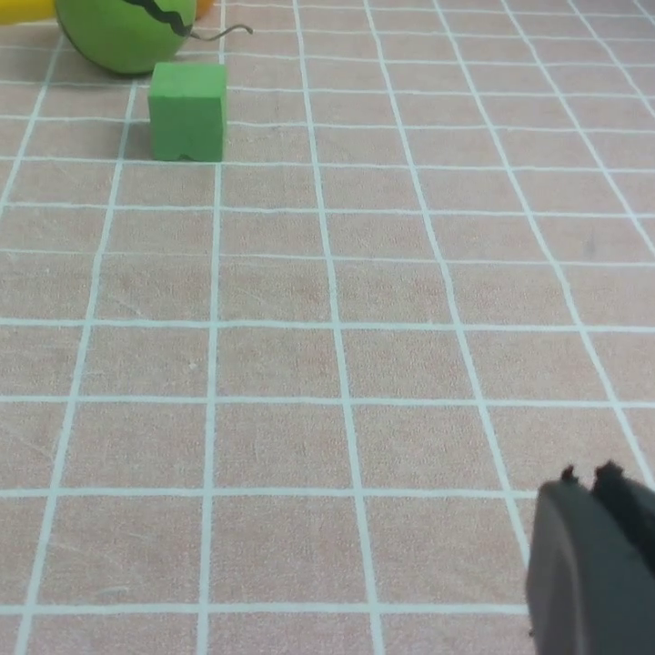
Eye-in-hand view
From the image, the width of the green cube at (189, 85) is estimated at 36 mm.
